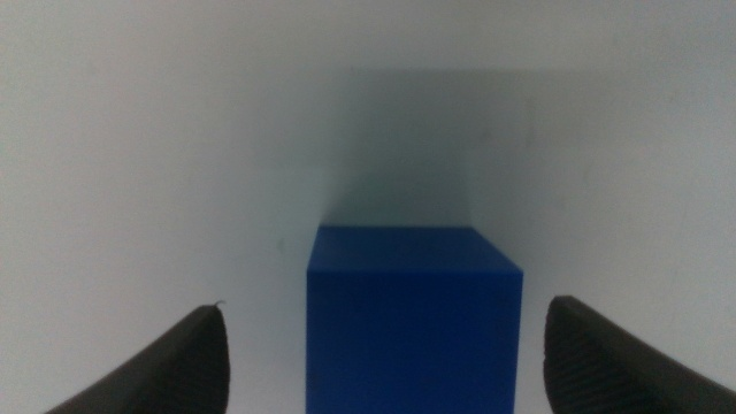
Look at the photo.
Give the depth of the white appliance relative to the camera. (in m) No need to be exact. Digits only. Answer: can't see any white appliance
What's the depth of the blue cube in this frame (m)? No need to be exact. Digits only. Answer: 0.12
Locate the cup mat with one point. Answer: no cup mat visible
